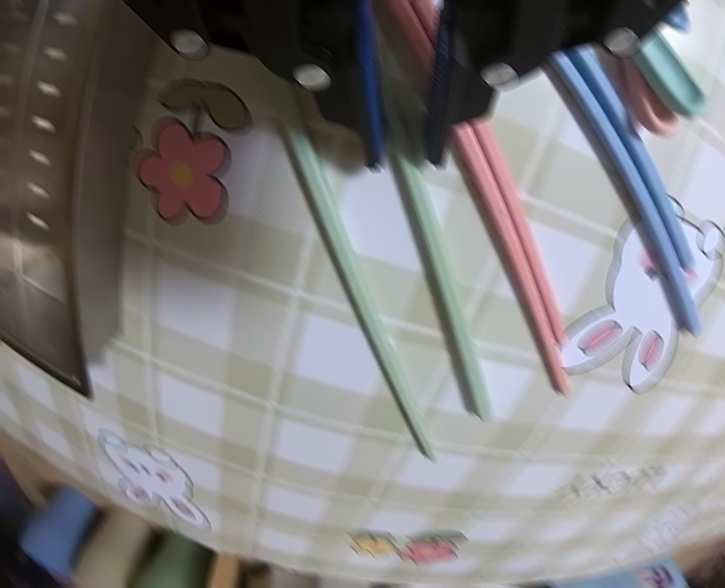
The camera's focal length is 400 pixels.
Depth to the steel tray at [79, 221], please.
It's roughly 4.1 inches from the lens.
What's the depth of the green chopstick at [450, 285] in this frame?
Looks like 5.7 inches.
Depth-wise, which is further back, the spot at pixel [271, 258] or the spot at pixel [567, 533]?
The spot at pixel [567, 533] is more distant.
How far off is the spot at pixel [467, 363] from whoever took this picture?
6.3 inches or so.
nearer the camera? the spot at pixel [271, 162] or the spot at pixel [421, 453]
The spot at pixel [271, 162], it seems.
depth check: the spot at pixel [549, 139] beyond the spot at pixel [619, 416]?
Nope.
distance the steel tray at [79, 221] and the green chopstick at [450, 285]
The distance is about 5.3 inches.
